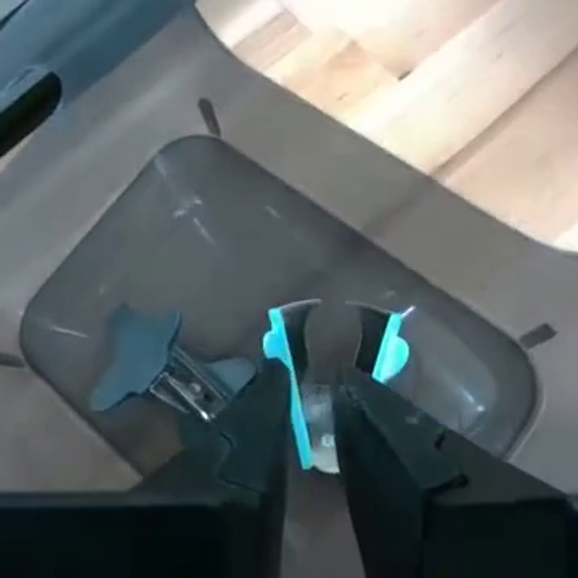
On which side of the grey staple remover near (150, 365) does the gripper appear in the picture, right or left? Right
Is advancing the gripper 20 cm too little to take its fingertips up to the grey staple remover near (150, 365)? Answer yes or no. No
